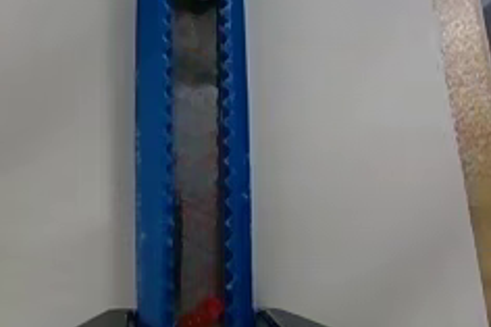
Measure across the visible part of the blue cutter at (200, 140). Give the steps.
Real span ≈ 1.5 cm
Edge pixels: (136, 140), (248, 140)
Span in pixels = 248 - 136 = 112 px
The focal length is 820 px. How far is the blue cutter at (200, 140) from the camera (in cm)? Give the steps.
Distance from the camera = focal length * real span / span in pixels = 820 * 1.5 / 112 = 11.0 cm
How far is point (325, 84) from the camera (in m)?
0.108
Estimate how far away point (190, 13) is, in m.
0.111
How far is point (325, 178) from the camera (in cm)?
10.3
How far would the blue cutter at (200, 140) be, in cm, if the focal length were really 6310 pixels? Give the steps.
Distance from the camera = focal length * real span / span in pixels = 6310 * 1.5 / 112 = 84.5 cm
